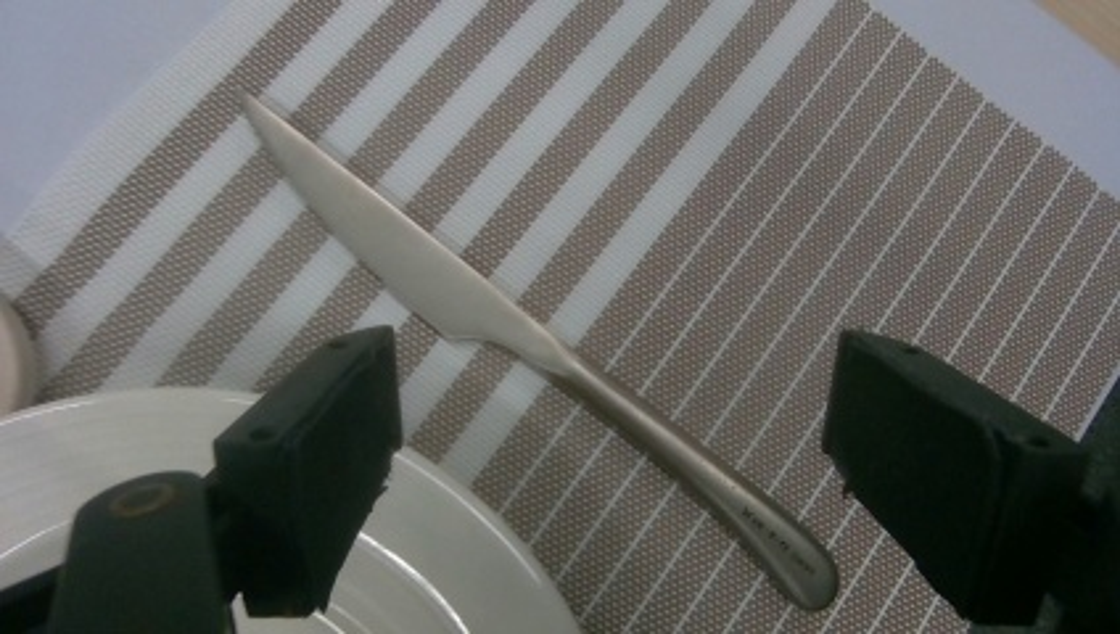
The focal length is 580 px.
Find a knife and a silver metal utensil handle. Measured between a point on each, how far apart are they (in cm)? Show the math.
Knife: pixel (442, 289), depth ≈ 17.3 cm
Silver metal utensil handle: pixel (791, 556), depth ≈ 17.0 cm
Gap across the image ≈ 13.1 cm
Depth gap = 17.3 - 17.0 = 0.3 cm
Straight-line distance = √(gap across the image² + depth gap²) = √(13.1² + 0.3²) = 13.1 cm
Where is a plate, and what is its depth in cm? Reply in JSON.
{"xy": [442, 574], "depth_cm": 13.9}
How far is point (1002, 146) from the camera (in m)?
0.20
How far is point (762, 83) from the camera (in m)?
0.19
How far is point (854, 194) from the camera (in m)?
0.19
